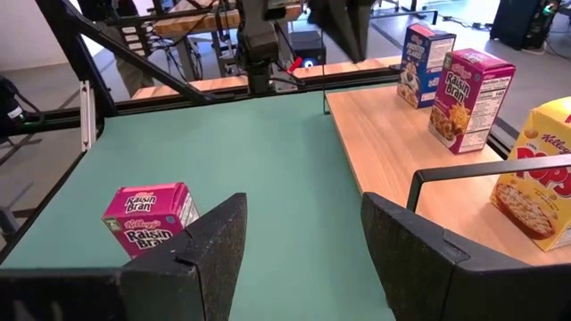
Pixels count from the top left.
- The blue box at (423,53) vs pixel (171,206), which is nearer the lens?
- Pixel (171,206).
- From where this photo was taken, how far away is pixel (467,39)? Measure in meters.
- 3.070 m.
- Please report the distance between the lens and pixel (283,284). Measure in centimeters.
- 32.4 cm.
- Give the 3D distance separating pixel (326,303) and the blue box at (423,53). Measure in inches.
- 15.3 in.
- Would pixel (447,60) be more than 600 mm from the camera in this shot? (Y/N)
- N.
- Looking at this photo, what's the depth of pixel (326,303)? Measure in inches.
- 11.9 in.
